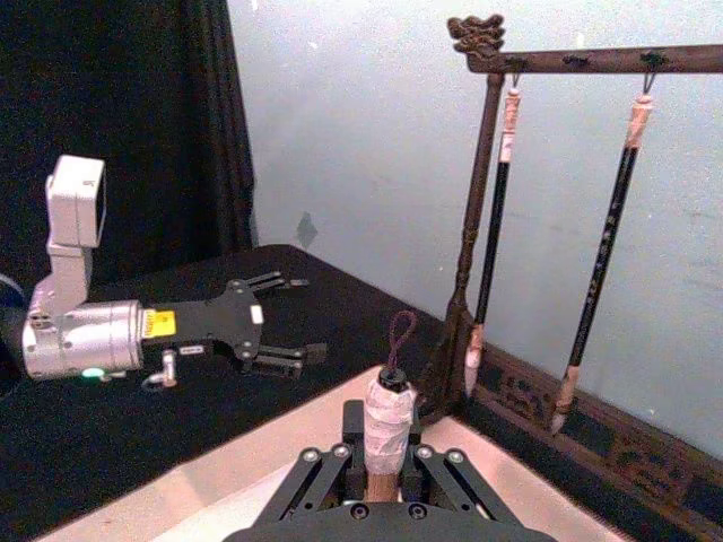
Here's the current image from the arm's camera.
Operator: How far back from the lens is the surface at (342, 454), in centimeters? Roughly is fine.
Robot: 13 centimeters
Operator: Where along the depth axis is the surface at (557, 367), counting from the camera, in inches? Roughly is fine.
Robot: 21 inches
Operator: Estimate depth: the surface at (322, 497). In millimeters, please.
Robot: 116 millimeters
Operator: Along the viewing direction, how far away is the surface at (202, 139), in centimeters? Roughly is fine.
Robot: 91 centimeters
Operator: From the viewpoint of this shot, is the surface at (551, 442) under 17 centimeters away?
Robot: No
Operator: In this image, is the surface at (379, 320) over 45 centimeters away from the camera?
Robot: Yes
